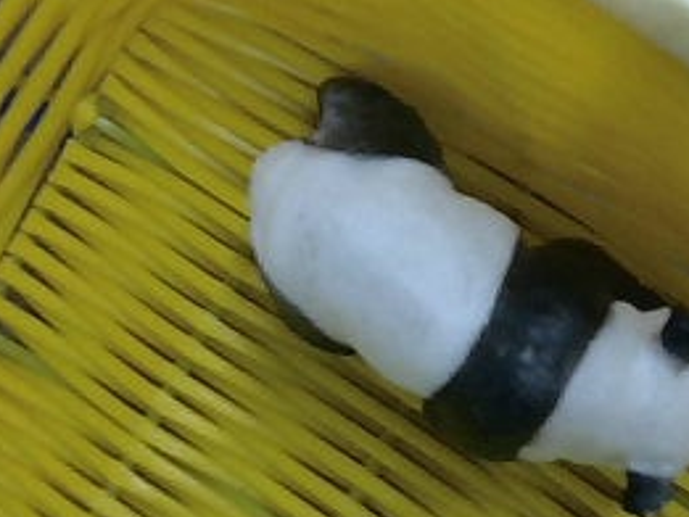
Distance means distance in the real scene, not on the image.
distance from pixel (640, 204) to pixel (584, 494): 2.0 in
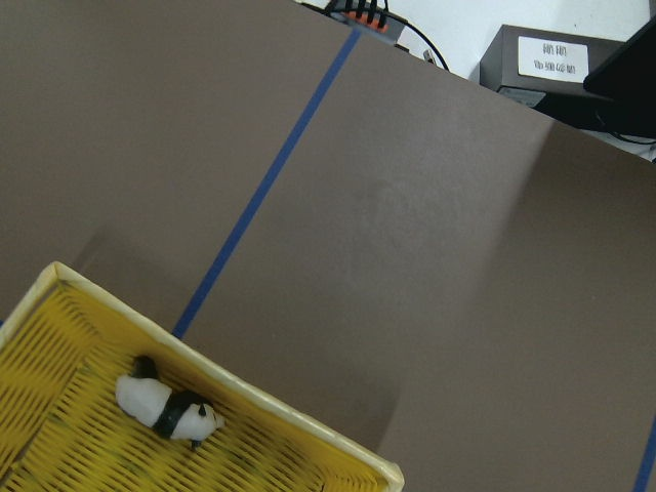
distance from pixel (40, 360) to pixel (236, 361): 5.7 in
